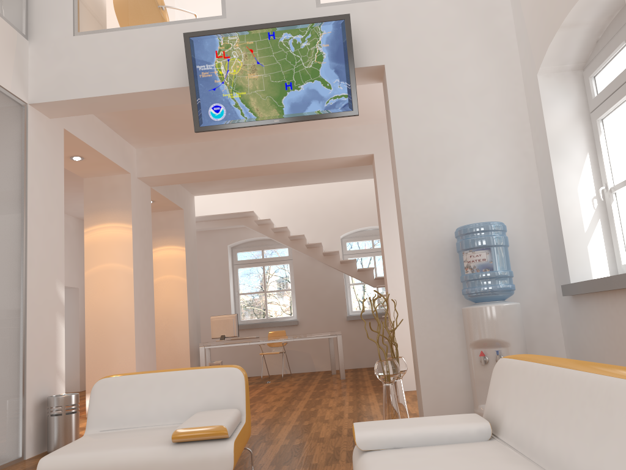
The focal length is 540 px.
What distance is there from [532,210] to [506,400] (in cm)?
256

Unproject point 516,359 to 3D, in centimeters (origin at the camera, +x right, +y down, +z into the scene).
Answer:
(81, 50, 216)

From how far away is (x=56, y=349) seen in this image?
4887 millimetres

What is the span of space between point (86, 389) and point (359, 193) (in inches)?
250

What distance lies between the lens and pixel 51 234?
4973mm

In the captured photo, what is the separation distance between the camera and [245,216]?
1025 cm

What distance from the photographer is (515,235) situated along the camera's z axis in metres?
4.30

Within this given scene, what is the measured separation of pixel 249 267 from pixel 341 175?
3.07 meters

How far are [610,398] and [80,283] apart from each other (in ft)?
35.7

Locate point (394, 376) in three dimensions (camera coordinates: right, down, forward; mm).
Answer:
(625, 1093, 4186)

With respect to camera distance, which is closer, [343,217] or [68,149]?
[68,149]

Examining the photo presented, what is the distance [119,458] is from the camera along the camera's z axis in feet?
8.26

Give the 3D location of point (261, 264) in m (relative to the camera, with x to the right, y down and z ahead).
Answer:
(-1.06, 0.60, 11.24)

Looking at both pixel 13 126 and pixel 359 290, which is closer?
pixel 13 126

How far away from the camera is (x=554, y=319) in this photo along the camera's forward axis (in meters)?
4.18

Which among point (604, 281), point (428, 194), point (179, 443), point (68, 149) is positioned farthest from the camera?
point (68, 149)

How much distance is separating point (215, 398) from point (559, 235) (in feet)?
8.99

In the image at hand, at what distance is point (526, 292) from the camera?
4227mm

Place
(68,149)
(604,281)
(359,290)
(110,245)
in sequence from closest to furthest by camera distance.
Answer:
(604,281) < (68,149) < (110,245) < (359,290)

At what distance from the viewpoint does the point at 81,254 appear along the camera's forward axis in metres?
10.9

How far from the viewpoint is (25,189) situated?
4658 millimetres

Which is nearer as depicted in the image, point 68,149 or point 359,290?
point 68,149

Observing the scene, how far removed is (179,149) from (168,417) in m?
4.77
